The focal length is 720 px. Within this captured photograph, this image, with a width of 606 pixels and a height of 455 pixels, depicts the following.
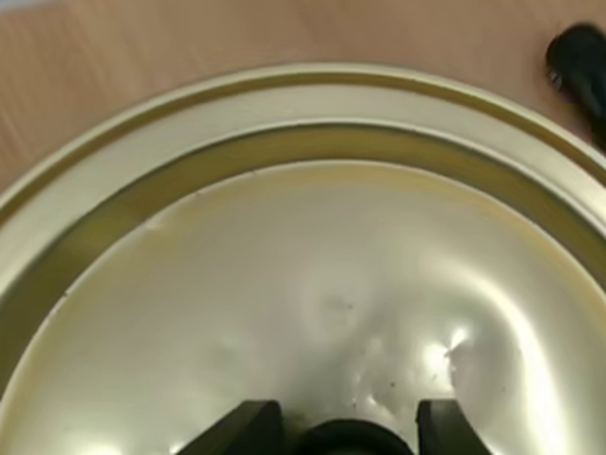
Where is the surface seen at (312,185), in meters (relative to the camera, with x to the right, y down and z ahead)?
(0.002, -0.009, 0.156)

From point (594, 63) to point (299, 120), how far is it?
19.3 centimetres

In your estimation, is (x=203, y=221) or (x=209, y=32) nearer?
(x=203, y=221)

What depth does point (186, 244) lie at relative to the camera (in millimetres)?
156

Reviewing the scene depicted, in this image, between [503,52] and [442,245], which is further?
[503,52]

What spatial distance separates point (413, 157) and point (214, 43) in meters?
0.170

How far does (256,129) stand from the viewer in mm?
151

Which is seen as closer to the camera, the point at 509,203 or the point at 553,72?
the point at 509,203

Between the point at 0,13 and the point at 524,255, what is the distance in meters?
0.235

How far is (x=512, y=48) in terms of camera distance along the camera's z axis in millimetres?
313

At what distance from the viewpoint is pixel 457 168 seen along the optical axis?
150 millimetres

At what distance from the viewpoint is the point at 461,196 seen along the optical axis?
0.499 ft

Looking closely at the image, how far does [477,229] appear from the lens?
0.151m

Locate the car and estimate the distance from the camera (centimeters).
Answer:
[605,93], 28.9 centimeters

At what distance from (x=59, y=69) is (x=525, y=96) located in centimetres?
18.8

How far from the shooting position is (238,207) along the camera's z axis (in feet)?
0.512

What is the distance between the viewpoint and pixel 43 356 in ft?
0.502

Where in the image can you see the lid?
(304, 343)

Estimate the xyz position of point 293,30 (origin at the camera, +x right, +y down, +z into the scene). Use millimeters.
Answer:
(-3, -82, 306)
